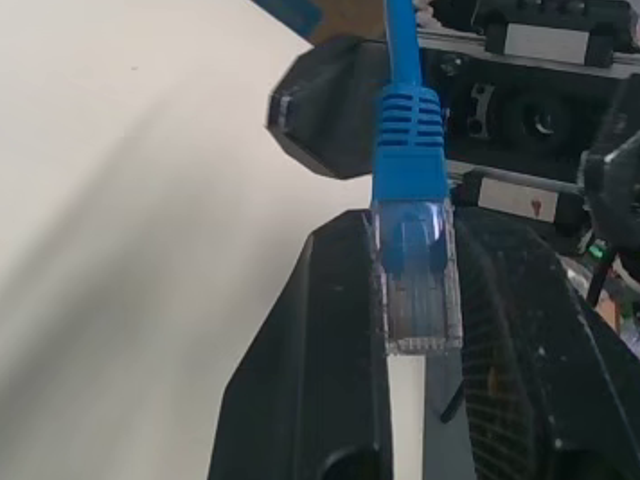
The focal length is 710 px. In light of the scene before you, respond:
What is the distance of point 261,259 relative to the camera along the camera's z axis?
323 millimetres

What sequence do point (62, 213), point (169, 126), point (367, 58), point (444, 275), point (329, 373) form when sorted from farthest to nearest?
point (169, 126), point (62, 213), point (367, 58), point (444, 275), point (329, 373)

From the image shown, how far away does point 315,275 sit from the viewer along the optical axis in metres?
0.08

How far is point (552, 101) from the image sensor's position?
164mm

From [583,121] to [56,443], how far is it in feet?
0.53

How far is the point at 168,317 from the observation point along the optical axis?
0.860 feet

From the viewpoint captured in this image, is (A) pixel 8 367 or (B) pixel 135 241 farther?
(B) pixel 135 241

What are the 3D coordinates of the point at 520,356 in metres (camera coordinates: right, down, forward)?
(0.019, 0.011, 0.066)

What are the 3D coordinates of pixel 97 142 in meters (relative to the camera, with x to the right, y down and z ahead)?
(-0.096, -0.042, 0.308)

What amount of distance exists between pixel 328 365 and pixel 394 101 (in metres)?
0.05

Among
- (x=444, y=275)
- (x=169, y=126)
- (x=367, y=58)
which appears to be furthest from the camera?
(x=169, y=126)

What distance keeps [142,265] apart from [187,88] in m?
0.16

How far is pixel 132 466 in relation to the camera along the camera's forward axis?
21.1cm

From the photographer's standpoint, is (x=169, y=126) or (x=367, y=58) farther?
(x=169, y=126)

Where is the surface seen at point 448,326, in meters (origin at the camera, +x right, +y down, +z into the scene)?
(0.016, 0.010, 0.087)

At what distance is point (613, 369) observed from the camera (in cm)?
6.6

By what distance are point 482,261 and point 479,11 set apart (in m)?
0.11

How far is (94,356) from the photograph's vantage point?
0.752 feet

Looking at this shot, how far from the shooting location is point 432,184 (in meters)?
0.10

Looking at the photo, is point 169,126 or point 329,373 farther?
point 169,126

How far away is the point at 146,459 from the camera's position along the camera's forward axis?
216mm

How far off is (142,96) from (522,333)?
32.0 centimetres

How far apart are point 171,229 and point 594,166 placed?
210mm
